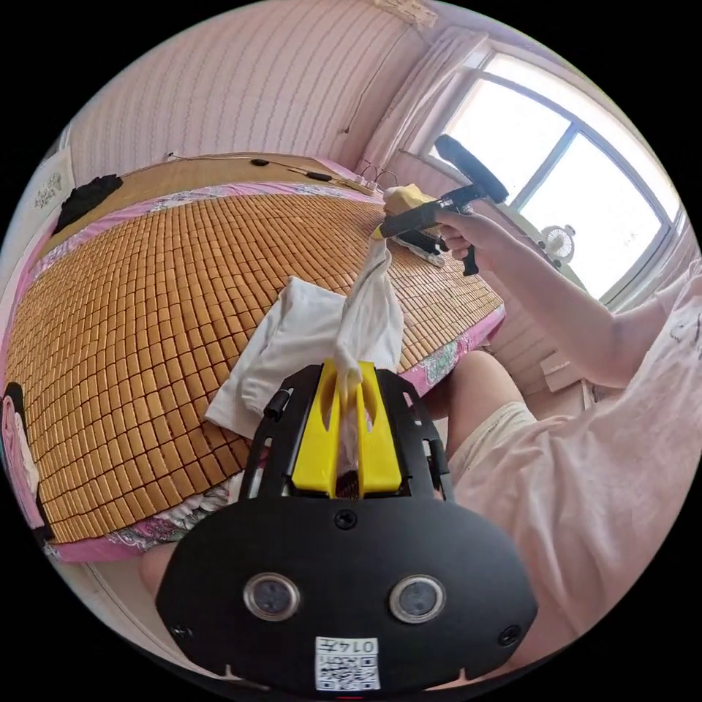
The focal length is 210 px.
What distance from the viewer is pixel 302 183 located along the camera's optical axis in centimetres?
83.3

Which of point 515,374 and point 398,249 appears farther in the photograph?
point 515,374

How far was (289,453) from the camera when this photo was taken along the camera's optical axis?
0.220 feet

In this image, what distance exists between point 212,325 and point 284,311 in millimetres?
144

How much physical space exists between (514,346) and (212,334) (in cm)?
192.0

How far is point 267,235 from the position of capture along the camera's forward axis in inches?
20.13

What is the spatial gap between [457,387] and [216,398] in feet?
1.80

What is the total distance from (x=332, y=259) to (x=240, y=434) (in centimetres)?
49.9

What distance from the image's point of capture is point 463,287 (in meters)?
0.81

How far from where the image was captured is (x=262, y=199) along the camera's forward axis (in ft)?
2.03

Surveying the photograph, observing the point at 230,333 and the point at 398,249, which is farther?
the point at 398,249

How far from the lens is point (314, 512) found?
0.05 meters

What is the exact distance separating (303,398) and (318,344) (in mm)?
291

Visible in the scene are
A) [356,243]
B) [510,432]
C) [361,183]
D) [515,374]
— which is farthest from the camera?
[515,374]

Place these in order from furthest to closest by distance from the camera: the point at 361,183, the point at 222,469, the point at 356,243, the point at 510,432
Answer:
1. the point at 361,183
2. the point at 356,243
3. the point at 510,432
4. the point at 222,469

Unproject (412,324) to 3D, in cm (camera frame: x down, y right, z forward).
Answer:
(-8.9, 15.4, 52.8)

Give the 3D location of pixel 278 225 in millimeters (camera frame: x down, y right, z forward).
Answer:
(-426, -241, 559)

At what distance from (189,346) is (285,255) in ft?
1.12

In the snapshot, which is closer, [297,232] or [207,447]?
[207,447]

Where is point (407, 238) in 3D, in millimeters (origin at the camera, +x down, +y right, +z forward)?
(-502, 225, 762)

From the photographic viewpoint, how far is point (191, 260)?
1.228 ft

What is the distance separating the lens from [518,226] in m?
1.01

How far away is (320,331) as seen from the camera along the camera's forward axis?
15.58 inches
